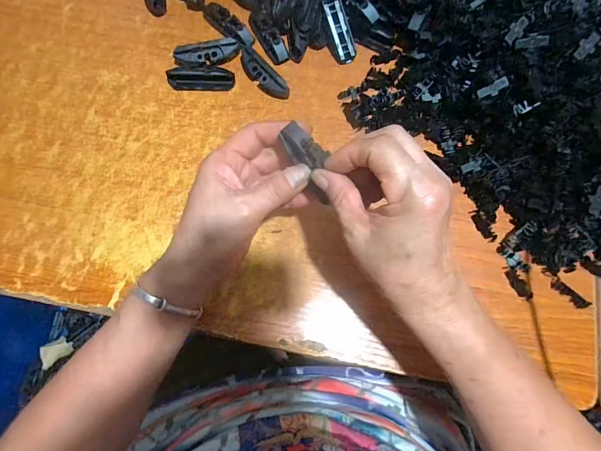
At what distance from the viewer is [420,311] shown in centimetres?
23.0

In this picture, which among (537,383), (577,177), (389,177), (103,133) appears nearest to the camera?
(389,177)

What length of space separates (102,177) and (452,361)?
0.358 metres

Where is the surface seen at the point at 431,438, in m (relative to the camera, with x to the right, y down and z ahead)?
(0.140, 0.226, 0.390)

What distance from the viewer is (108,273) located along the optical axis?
0.346 m

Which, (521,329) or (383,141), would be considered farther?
(521,329)

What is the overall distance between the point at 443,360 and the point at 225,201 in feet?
0.599

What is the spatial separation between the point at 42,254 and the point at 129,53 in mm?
242

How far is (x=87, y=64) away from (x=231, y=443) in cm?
42.8

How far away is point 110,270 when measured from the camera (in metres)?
0.347

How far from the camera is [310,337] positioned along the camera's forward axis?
0.340m

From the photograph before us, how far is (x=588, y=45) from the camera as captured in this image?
30.2 centimetres

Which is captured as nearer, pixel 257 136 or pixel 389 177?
pixel 389 177

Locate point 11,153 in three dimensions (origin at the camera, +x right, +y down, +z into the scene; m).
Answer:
(-0.308, -0.077, 0.372)

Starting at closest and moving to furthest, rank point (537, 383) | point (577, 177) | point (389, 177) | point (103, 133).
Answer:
point (389, 177)
point (537, 383)
point (577, 177)
point (103, 133)

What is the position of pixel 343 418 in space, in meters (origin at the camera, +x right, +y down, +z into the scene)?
(0.040, 0.182, 0.345)

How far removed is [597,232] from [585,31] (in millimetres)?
182

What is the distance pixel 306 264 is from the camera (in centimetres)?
35.2

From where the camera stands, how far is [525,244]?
35.7 centimetres

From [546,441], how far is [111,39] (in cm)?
54.9

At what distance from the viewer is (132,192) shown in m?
0.365

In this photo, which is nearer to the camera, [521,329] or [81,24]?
[521,329]

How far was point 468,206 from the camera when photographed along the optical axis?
37.4 centimetres
